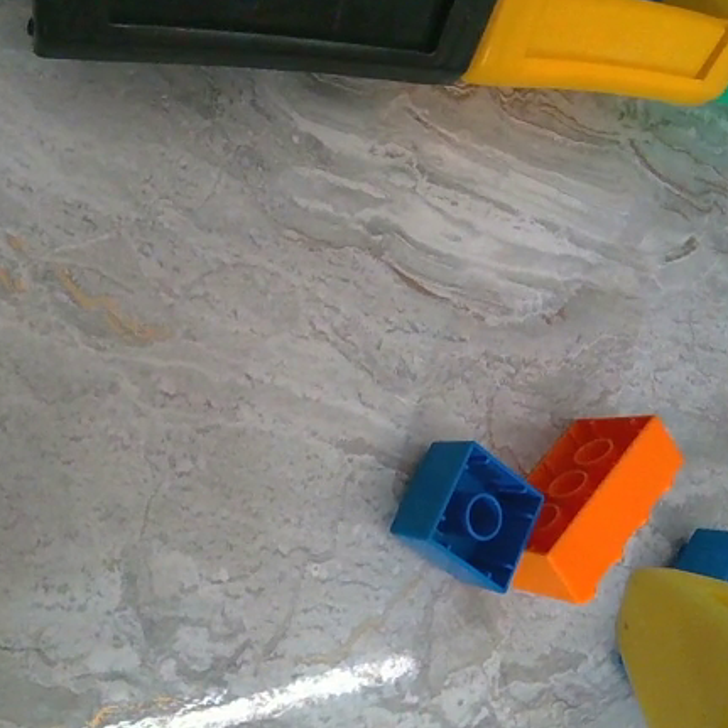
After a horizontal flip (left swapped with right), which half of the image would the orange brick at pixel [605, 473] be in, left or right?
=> left
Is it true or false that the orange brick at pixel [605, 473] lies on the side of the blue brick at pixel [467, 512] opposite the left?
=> true
